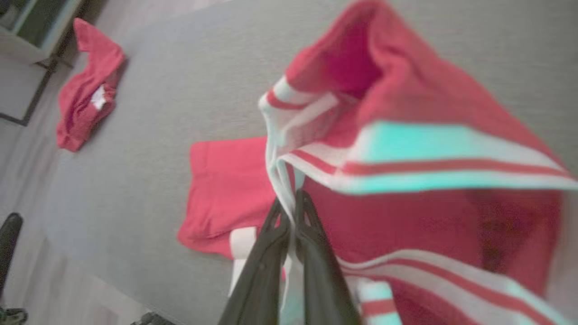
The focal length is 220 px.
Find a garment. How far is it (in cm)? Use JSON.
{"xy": [89, 91], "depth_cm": 37.6}
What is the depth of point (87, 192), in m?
0.37
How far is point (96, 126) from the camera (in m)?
0.40
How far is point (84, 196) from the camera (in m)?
0.37
